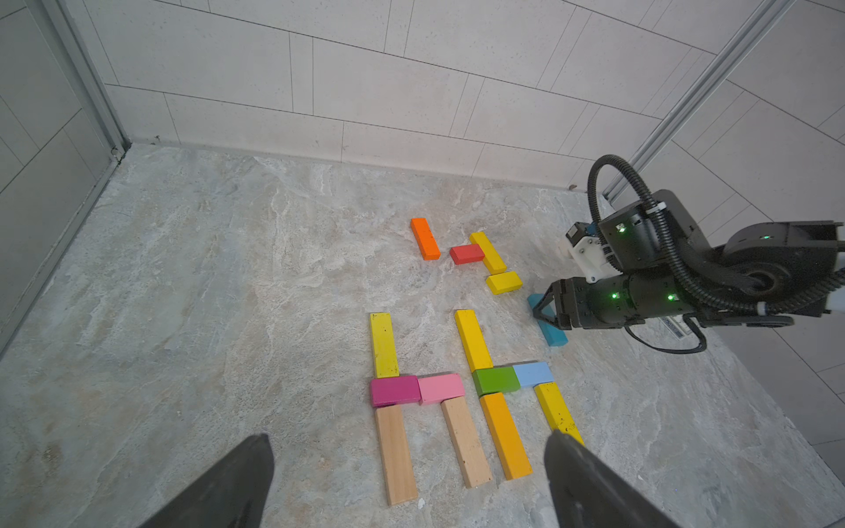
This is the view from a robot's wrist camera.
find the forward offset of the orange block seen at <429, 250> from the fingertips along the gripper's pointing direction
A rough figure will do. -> Roughly 0.41 metres.
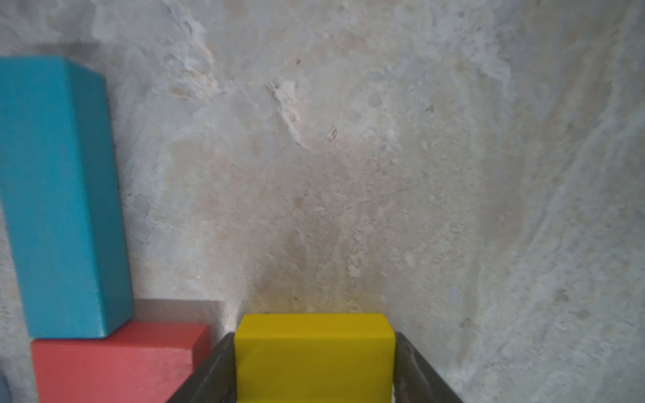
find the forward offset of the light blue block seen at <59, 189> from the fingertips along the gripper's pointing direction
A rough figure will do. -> Roughly 0.01 metres.
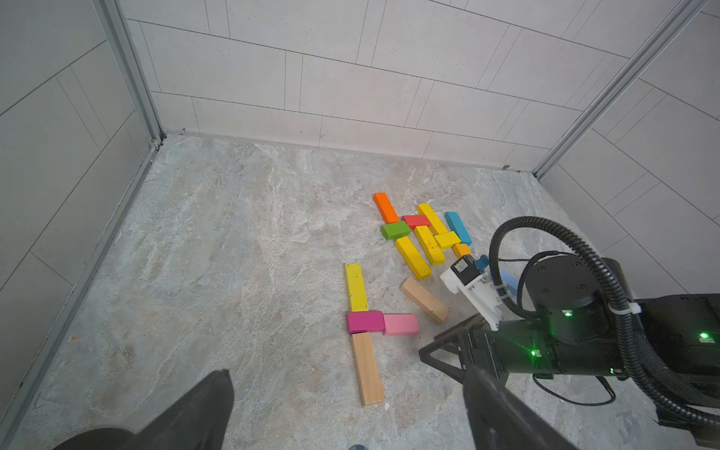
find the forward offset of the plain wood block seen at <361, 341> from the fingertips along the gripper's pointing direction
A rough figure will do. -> Roughly 0.20 metres.
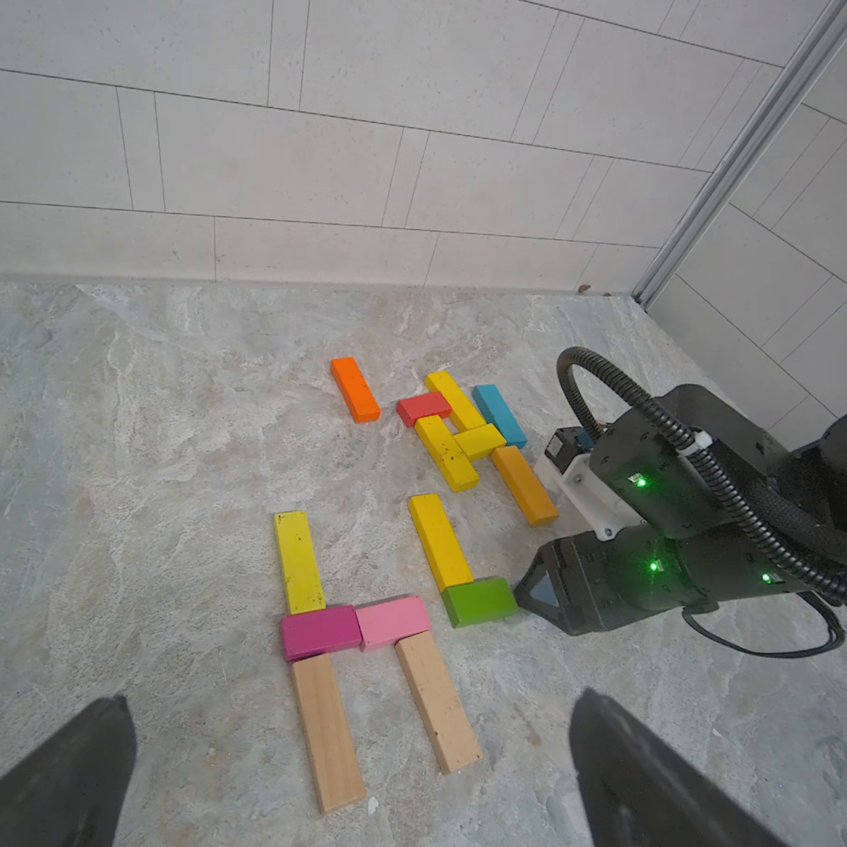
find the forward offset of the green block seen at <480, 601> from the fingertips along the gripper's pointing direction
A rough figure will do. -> Roughly 0.24 metres.
